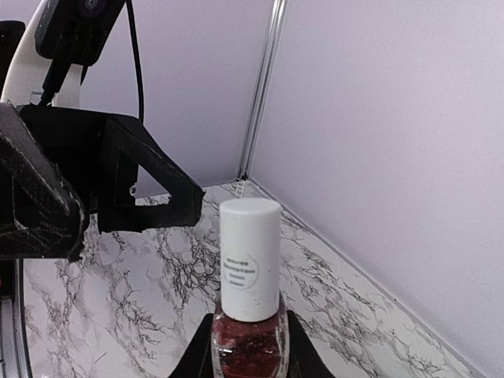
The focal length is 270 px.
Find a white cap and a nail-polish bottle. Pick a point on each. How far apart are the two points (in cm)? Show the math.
White cap: pixel (249, 220), depth ≈ 6.2 cm
Nail-polish bottle: pixel (250, 326), depth ≈ 6.5 cm
Gap in the image plane ≈ 2.9 cm
Depth gap = 6.5 − 6.2 = 0.3 cm
Distance = √(gap in the image plane² + depth gap²) = √(2.9² + 0.3²) = 2.9 cm
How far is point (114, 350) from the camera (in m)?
0.339
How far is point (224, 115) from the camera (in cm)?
84.0
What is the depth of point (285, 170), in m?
0.832
